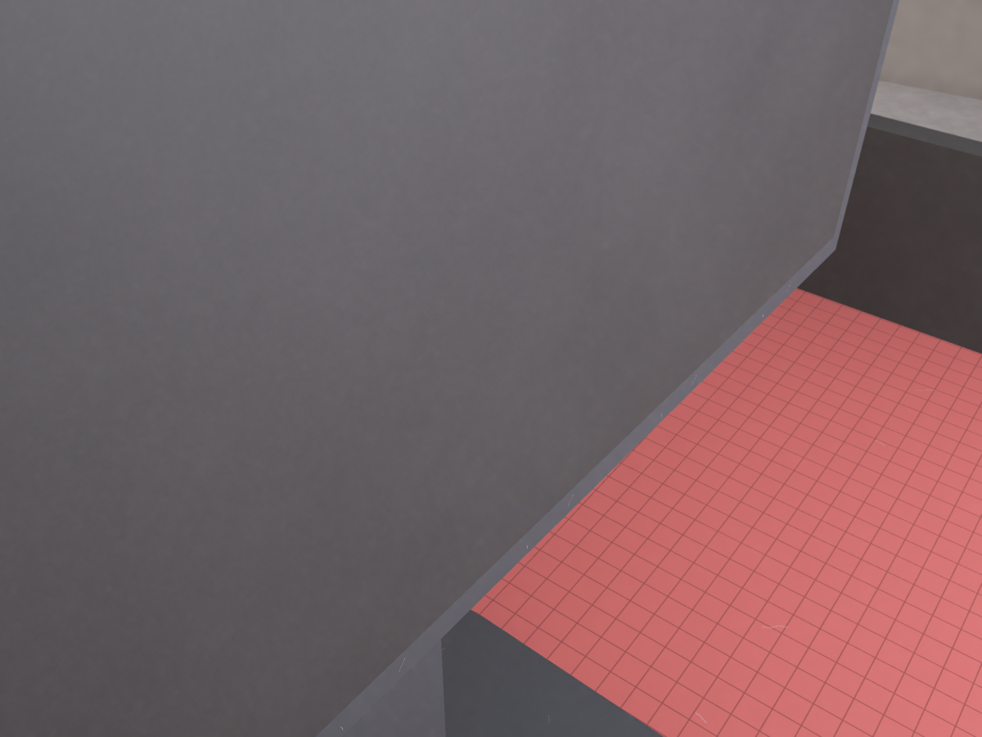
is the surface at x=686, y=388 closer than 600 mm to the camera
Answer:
Yes.
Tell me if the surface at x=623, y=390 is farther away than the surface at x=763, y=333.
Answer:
No.
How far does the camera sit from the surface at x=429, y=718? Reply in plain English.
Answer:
Roughly 319 mm from the viewpoint.
